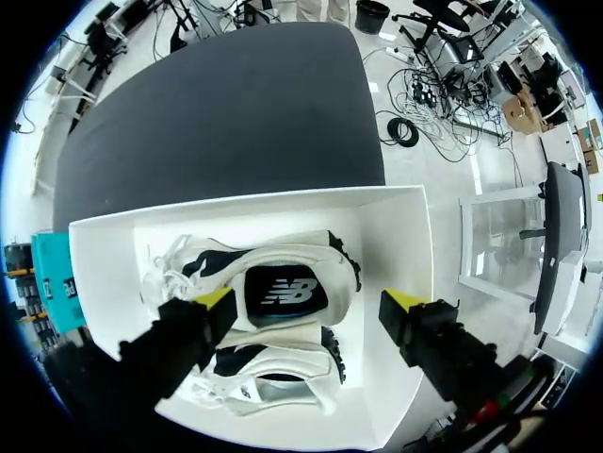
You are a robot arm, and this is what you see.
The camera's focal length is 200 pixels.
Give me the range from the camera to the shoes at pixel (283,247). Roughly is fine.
16cm
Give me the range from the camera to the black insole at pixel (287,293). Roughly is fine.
20cm
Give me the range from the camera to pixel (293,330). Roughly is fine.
15cm
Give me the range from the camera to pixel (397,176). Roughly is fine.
101cm
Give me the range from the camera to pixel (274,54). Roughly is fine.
25cm
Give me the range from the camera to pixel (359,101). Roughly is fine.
24cm
